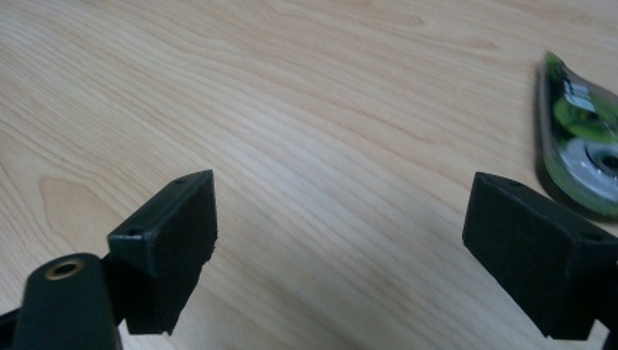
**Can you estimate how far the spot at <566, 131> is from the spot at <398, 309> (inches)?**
Best guess: 4.5 inches.

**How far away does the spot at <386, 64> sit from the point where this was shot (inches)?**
It's roughly 7.6 inches from the lens.

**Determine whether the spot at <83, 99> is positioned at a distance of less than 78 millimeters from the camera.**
no

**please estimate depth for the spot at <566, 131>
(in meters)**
Close to 0.146 meters.

